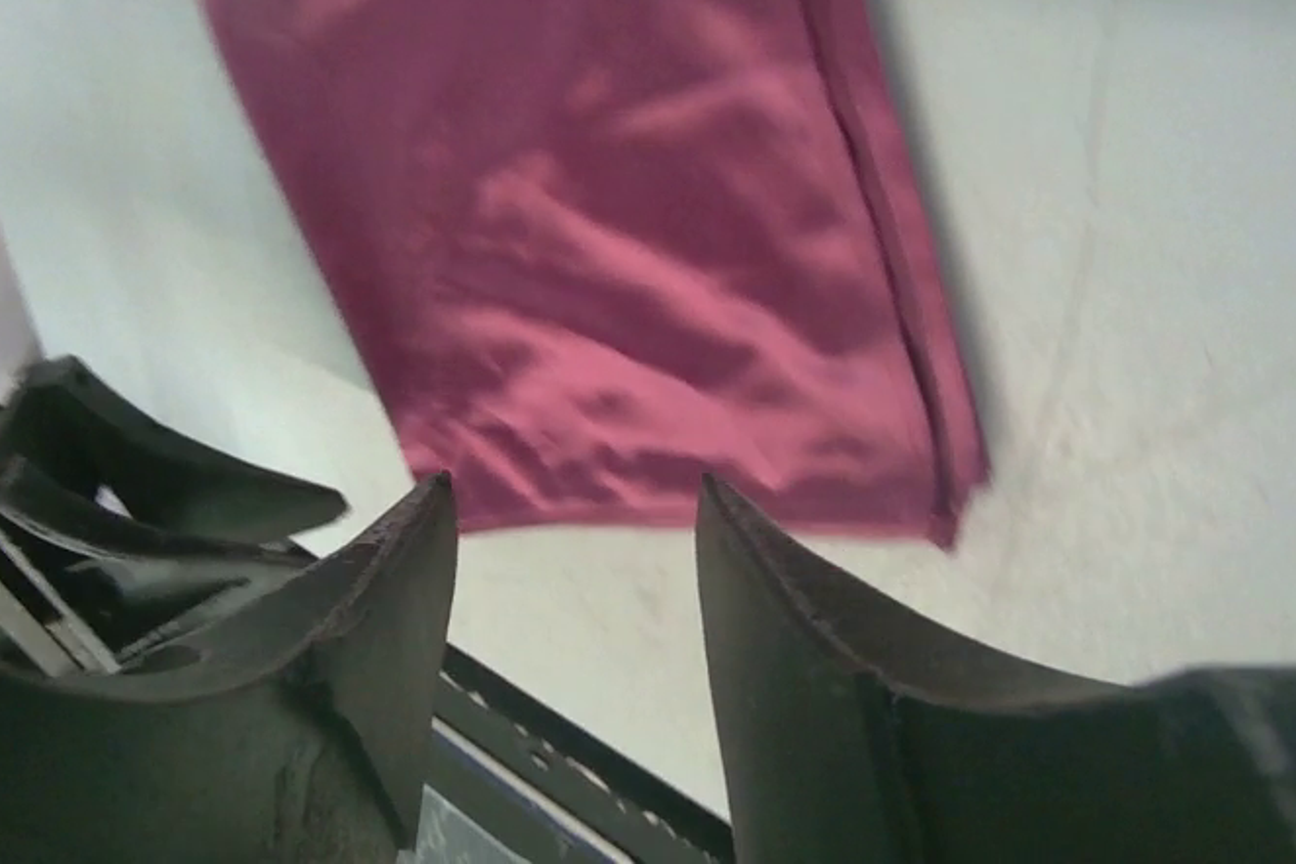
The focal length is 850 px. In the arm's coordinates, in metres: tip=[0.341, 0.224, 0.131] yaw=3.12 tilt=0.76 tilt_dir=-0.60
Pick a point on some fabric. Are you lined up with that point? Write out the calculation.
Fabric: at (573, 120)
Spot straight below the gripper: (838, 297)
Error right in the picture ≈ -0.091 m
Error up in the picture ≈ 0.035 m
Picture right, in the arm's axes = (cos(yaw), sin(yaw)) = (cos(3.12), sin(3.12)) = (-1.000, 0.022)
Picture up, in the arm's axes = (-sin(yaw), cos(yaw)) = (-0.022, -1.000)
Move = error right · picture right + error up · picture up = -0.091 · (-1.000, 0.022) + 0.035 · (-0.022, -1.000) = (0.090, -0.037) m
Target = tip + move = (0.341, 0.224) + (0.090, -0.037) = (0.431, 0.187) m
Length of the move = √(0.090² + (-0.037)²) = 0.097 m
Lined up (within 0.02 m)? 0.097 ≥ 0.02, so no
